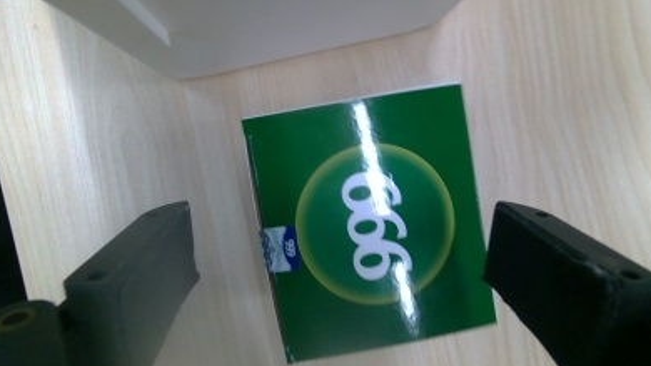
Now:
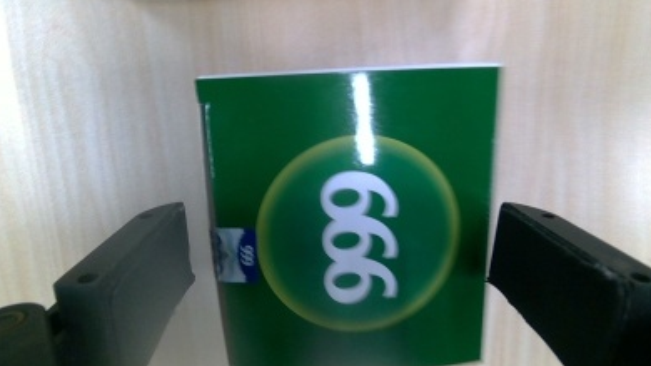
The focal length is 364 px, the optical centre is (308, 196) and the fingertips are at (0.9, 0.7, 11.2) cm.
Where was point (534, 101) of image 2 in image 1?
[511, 115]
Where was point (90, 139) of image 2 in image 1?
[147, 186]
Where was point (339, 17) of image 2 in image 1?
[338, 72]
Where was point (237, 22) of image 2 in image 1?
[259, 86]
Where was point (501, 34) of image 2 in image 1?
[471, 66]
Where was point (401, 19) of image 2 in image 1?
[387, 66]
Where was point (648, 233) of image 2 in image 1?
[645, 217]
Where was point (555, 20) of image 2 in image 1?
[513, 51]
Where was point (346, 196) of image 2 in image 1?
[360, 191]
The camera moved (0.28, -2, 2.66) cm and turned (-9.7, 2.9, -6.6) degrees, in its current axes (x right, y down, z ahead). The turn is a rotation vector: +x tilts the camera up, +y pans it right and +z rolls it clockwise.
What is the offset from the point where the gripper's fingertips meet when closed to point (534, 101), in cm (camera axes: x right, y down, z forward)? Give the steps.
In image 1: (511, 115)
Lens distortion: small
Corrected for the turn = (511, 115) rotated by (9.7, -2.9, 6.6) degrees = (508, 75)
Disparity in x = 508 - 534 = -26 px
Pixels from centre = 508 - 308 = 200 px
Depth = (focal length × move right - pixels from centre × move ahead) / disparity = (364 × 0.28 - 200 × 2.66) / (-26) = (101.92 - 532) / (-26) = -430.08 / (-26) = 16.5 cm
Right of the camera ≈ 10.4 cm
Down from the camera ≈ -4.4 cm
From the fingertips = (right, down, depth) - fingertips = (10.4, -4.4, 16.5) - (0.9, 0.7, 11.2) = (9.5, -5.1, 5.3) cm
Would closing now pinch that exact spot? no
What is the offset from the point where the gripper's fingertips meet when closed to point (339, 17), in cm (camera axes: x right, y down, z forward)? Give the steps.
In image 1: (338, 72)
Lens distortion: small
Corrected for the turn = (338, 72) rotated by (9.7, -2.9, 6.6) degrees = (340, 3)
Disparity in y = 3 - 17 = -14 px
Pixels from centre = 3 - 196 = -193 px
Depth = (focal length × move down - pixels from centre × move ahead) / disparity = (364 × (-2) - (-193) × 2.66) / (-14) = (-728 - (-513.38)) / (-14) = -214.62 / (-14) = 15.3 cm
Right of the camera = (x - centre x) × depth / focal length = (339 - 308) × 15.3 / 364 = 1.3 cm
Down from the camera = (y - centre y) × depth / focal length = (17 - 196) × 15.3 / 364 = -7.5 cm
From the fingertips = (right, down, depth) - fingertips = (1.3, -7.5, 15.3) - (0.9, 0.7, 11.2) = (0.4, -8.2, 4.1) cm
Would closing now pinch that exact spot? no
